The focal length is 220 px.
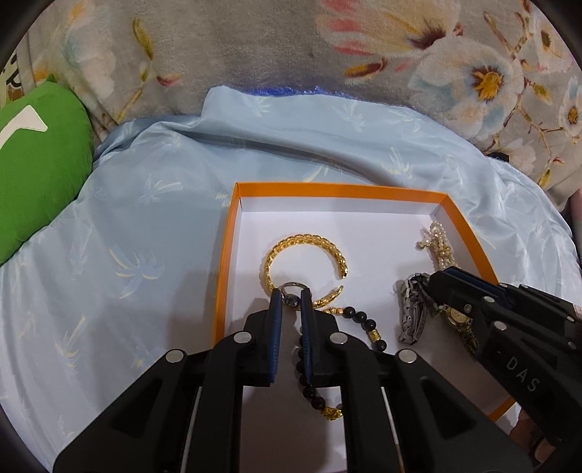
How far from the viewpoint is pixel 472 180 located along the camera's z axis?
20.7cm

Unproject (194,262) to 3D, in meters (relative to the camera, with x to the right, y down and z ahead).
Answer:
(-0.071, 0.019, 0.151)

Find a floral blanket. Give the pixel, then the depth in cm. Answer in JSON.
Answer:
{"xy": [255, 55], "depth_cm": 20.4}

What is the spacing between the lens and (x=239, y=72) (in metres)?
0.224

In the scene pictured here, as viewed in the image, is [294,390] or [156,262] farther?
[156,262]

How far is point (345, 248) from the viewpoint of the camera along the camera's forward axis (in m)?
0.169

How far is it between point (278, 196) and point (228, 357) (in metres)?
0.133

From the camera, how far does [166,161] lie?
0.208 m

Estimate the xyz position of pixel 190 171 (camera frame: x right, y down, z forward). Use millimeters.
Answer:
(-103, -65, 204)

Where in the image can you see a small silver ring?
[293, 293]

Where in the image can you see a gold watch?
(457, 316)

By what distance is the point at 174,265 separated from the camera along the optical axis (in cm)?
14.6

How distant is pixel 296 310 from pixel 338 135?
17.5cm

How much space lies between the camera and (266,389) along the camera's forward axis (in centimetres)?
10.3

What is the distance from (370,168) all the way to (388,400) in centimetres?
19.3

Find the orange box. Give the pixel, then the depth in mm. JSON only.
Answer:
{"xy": [225, 261], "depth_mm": 128}

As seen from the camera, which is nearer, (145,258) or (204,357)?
(204,357)

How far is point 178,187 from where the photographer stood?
197mm

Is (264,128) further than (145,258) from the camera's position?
Yes

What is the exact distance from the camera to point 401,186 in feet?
0.654

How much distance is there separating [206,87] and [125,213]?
191 millimetres

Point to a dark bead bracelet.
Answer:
[358,320]

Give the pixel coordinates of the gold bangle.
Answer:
(303, 255)
